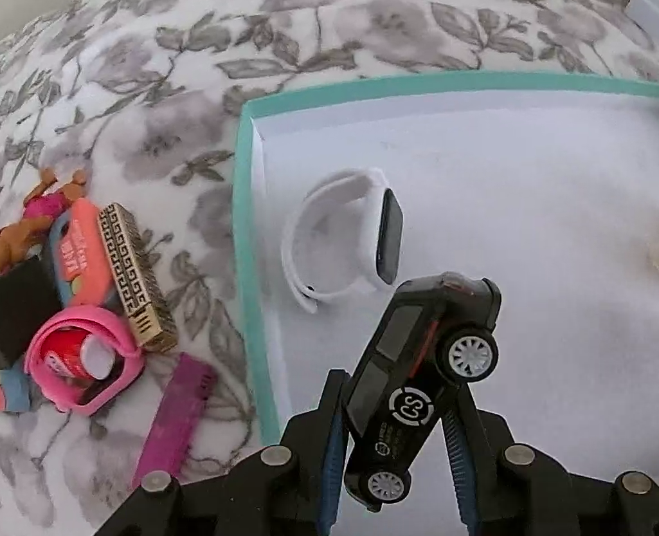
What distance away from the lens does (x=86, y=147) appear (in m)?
0.230

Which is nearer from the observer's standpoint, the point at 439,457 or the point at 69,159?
the point at 439,457

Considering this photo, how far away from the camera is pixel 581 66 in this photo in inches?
8.68

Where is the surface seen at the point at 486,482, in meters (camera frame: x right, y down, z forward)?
(0.031, 0.044, 0.068)

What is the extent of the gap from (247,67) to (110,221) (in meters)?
0.133

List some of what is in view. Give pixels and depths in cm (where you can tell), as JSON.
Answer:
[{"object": "black box", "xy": [11, 318]}, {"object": "gold patterned case", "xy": [136, 276], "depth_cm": 17.7}, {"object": "magenta bar", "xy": [174, 421], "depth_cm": 16.4}, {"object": "black toy car", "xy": [420, 354], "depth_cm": 8.9}, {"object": "white smartwatch", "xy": [346, 238], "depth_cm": 18.9}, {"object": "pink band", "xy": [85, 360]}]

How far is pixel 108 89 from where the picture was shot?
24.9 centimetres

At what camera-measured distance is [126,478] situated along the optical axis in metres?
0.165

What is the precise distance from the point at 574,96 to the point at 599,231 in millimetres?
90

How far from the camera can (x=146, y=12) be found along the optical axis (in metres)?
0.284

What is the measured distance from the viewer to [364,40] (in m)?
0.237

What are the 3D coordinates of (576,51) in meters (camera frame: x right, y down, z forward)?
(0.181, -0.171, 0.226)

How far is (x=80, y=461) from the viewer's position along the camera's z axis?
0.169 meters

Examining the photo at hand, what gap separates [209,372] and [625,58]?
0.373 metres

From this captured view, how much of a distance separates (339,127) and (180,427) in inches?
6.84

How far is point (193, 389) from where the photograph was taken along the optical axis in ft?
0.550

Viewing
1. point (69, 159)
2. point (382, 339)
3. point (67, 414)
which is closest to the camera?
point (382, 339)

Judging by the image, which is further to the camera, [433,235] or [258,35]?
[258,35]
